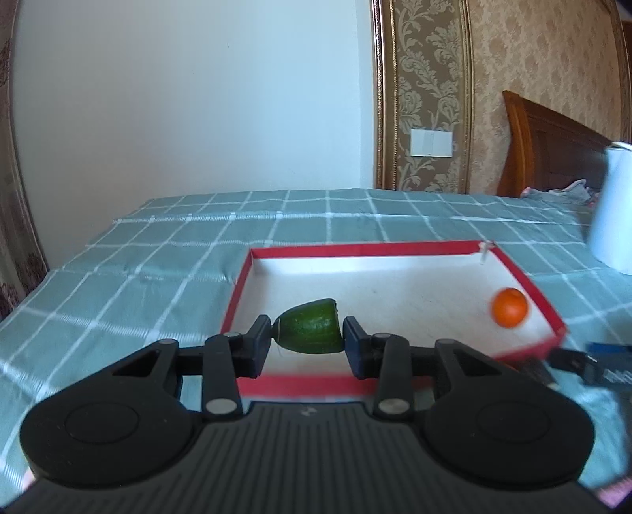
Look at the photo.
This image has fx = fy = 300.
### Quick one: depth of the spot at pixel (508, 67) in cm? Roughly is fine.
83

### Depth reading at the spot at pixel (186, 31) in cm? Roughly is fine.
63

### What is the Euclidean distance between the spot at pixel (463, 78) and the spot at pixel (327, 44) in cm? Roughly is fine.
48

